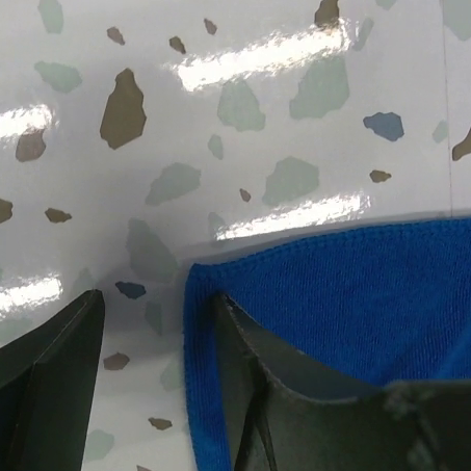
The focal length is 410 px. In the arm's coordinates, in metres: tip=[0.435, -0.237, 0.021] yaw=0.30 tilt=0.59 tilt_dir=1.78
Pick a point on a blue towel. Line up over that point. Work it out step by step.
Blue towel: at (386, 304)
Spot straight below the gripper: (156, 293)
Offset right in the image ≈ 0.092 m
Offset up in the image ≈ -0.007 m
Image right, in the arm's axes = (cos(yaw), sin(yaw)) = (cos(0.30), sin(0.30)) = (0.955, 0.296)
Image up, in the arm's axes = (-sin(yaw), cos(yaw)) = (-0.296, 0.955)
Move = offset right * image right + offset up * image up = 0.092 * (0.955, 0.296) + (-0.007) * (-0.296, 0.955) = (0.090, 0.021) m
Goal = tip + move = (0.435, -0.237) + (0.090, 0.021) = (0.525, -0.216) m
Distance to move = sqrt(0.090^2 + 0.021^2) = 0.092 m
Lined up already (within 0.02 m)? 0.092 >= 0.02, so no
